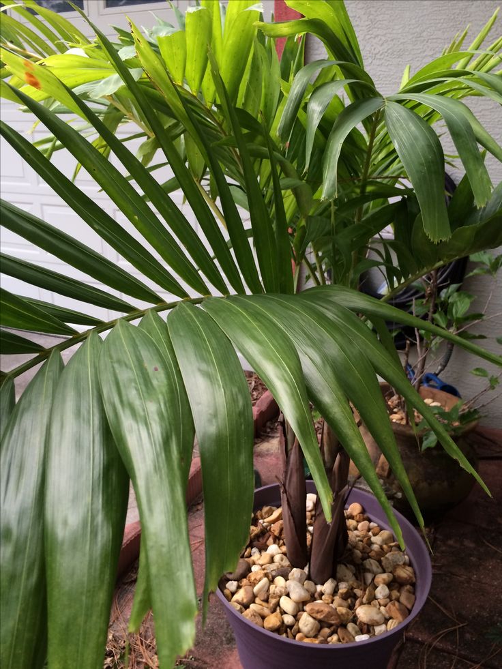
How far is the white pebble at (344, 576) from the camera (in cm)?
101.5
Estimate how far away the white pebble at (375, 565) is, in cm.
102.1
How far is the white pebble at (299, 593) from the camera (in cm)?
95.1
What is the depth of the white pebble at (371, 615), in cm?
92.2
